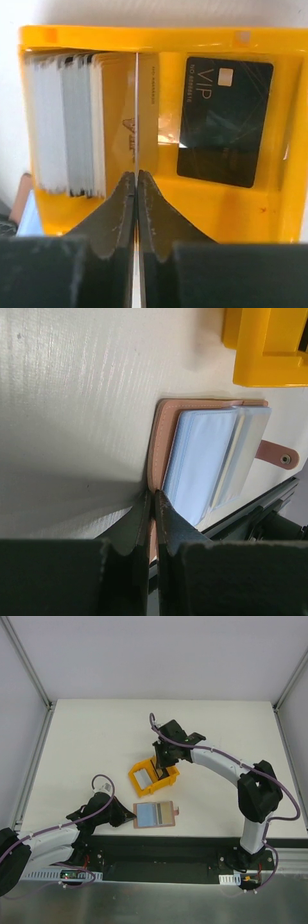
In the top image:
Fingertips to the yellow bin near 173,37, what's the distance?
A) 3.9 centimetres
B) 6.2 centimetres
B
